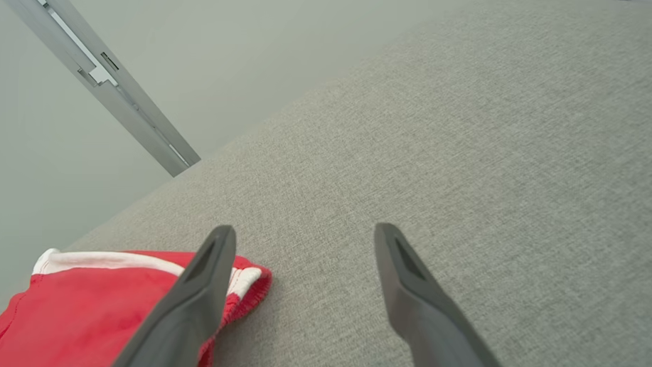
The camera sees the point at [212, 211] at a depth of 28.6 centimetres.
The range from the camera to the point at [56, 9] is 52.5 centimetres.
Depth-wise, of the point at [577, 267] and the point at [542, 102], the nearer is the point at [577, 267].
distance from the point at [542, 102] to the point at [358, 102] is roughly 14.1 centimetres
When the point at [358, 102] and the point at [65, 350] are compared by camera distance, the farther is the point at [358, 102].
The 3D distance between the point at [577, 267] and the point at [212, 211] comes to 24.1 centimetres.
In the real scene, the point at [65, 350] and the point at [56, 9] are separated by 57.0 centimetres, point to point.
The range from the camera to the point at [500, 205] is 18.0 centimetres.
